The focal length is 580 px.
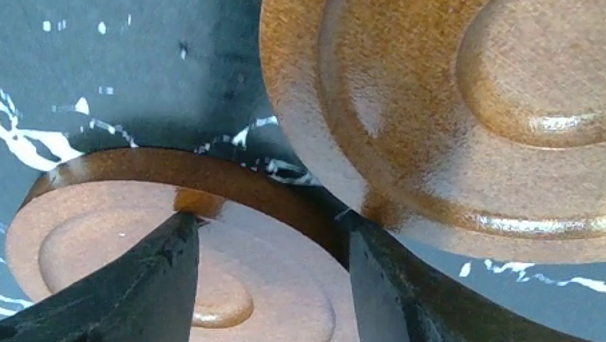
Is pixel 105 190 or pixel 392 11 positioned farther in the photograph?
pixel 105 190

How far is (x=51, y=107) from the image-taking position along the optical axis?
0.14 meters

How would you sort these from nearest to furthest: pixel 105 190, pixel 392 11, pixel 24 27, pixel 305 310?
pixel 392 11, pixel 24 27, pixel 105 190, pixel 305 310

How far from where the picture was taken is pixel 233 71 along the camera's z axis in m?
0.12

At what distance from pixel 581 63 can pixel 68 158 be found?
0.12 metres

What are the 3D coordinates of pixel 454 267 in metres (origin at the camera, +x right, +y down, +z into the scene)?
(0.041, 0.026, 0.160)

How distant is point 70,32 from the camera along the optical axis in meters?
0.12

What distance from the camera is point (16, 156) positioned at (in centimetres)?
15.2

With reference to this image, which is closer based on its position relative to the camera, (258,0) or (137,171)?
(258,0)

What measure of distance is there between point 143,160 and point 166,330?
46mm

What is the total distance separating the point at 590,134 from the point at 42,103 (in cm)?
12.1

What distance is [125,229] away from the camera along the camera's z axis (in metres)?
0.15

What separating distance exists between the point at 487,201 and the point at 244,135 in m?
0.06

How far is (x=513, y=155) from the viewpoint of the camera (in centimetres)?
12.0

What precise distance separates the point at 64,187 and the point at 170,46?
1.99 inches

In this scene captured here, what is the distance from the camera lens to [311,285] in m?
0.16

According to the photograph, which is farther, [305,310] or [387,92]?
[305,310]

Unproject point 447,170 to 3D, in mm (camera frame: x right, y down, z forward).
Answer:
(31, 0, 125)

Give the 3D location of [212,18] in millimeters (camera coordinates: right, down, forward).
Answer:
(-18, -30, 112)

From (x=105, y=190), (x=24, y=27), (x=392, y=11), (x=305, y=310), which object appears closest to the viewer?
(x=392, y=11)

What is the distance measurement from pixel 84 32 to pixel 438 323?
9.0 centimetres

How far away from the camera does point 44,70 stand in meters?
0.13

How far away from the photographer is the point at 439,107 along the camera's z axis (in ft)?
0.37
